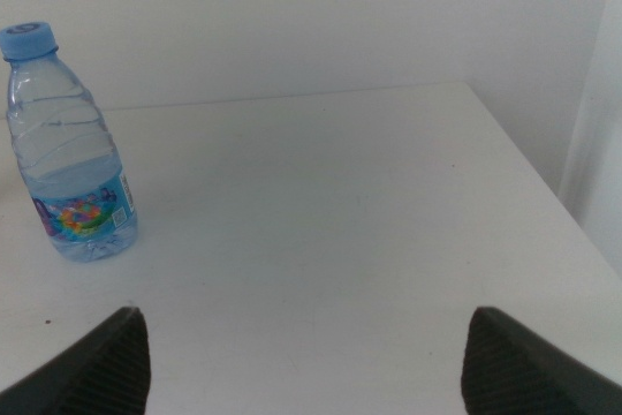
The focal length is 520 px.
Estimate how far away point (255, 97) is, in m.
0.62
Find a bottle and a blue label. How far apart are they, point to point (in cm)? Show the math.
Bottle: at (69, 166), depth ≈ 34.1 cm
Blue label: at (80, 218), depth ≈ 35.8 cm
Gap in the image plane ≈ 3.4 cm
Depth gap = 35.8 - 34.1 = 1.7 cm
Total distance = sqrt(gap in the image plane^2 + depth gap^2) = sqrt(3.4^2 + 1.7^2) = 3.8 cm
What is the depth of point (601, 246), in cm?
61.3
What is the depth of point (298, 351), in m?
0.30
